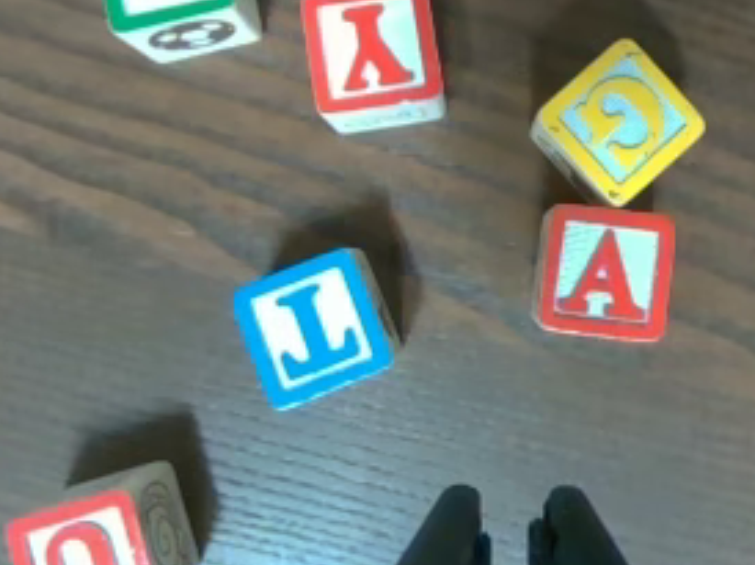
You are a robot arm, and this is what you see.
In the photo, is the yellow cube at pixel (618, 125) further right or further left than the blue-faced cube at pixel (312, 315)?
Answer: Right
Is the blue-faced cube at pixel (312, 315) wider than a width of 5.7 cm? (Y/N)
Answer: N
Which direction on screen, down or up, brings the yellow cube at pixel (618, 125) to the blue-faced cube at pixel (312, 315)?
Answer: Down
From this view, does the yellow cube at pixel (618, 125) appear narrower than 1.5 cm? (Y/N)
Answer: N
